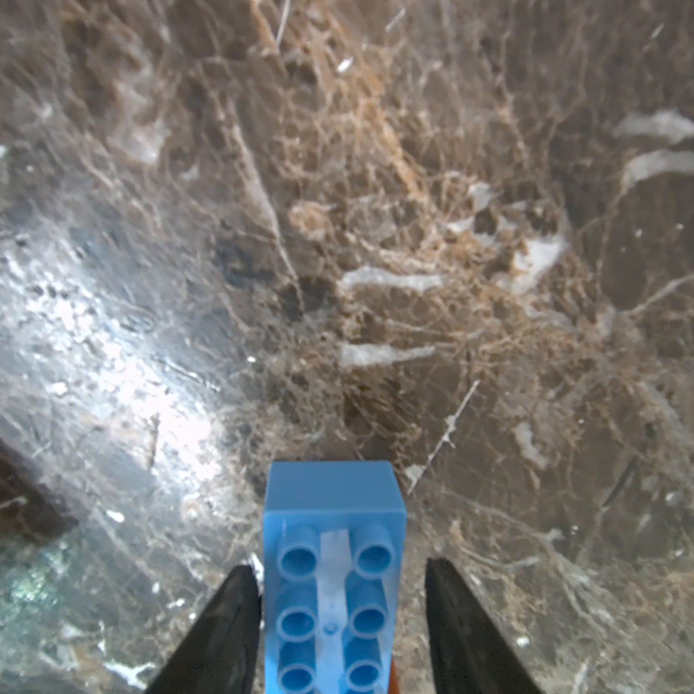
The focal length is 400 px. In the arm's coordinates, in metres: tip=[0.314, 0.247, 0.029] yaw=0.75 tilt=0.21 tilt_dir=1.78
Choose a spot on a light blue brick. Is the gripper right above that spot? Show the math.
Light blue brick: pixel (331, 496)
Going straight down, the gripper lands at: (343, 587)
Gap right in the picture: about -0.003 m
Gap up in the picture: about 0.022 m
Picture right, in the arm's axes = (cos(yaw), sin(yaw)) = (cos(0.75), sin(0.75)) = (0.732, 0.682)
Picture up, in the arm's axes = (-sin(yaw), cos(yaw)) = (-0.682, 0.732)
Move = gap right * picture right + gap up * picture up = -0.003 * (0.732, 0.682) + 0.022 * (-0.682, 0.732) = (-0.017, 0.014) m
New position = tip + move = (0.314, 0.247) + (-0.017, 0.014) = (0.297, 0.261) m
Length of the move = sqrt((-0.017)^2 + 0.014^2) = 0.022 m
Lined up (within 0.02 m)? 0.022 >= 0.02, so no
